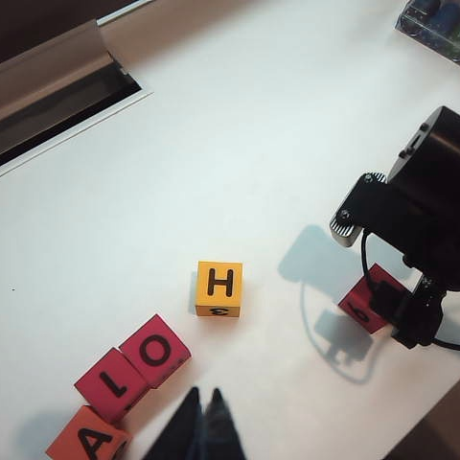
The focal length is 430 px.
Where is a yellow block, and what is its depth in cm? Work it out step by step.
Location: (220, 278)
Edge pixels: (197, 288), (241, 290)
Size in pixels = sqrt((241 - 197)**2 + (290 - 288)**2) = 44 px
Actual size ~ 4.9 cm
Distance = focal length * actual size / size in pixels = 430 * 4.9 / 44 = 47.9 cm
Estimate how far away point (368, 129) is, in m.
0.635
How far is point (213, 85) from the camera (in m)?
0.659
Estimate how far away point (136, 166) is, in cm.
59.6
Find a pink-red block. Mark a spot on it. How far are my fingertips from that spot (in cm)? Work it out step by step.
Where the fingertips would meet: at (204, 405), depth ~ 9.5 cm
Pink-red block: at (111, 385), depth ~ 43.4 cm
Forward = object depth - fingertip depth = 43.4 - 9.5 = 33.9 cm
Right of the fingertips ~ -12.5 cm
Down from the fingertips ~ 11.6 cm
Total distance = sqrt(forward**2 + right**2 + down**2) = sqrt(33.9**2 + (-12.5)**2 + 11.6**2) = 37.9 cm
